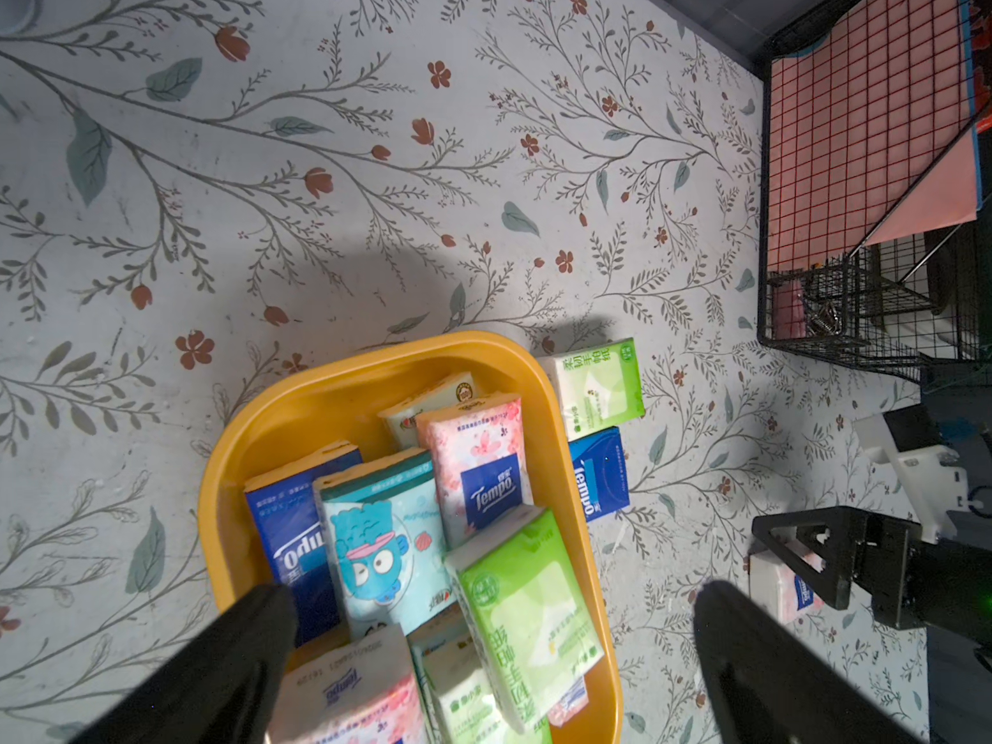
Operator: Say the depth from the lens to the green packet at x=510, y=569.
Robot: 18.3 cm.
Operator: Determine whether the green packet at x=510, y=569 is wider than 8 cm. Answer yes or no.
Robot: No.
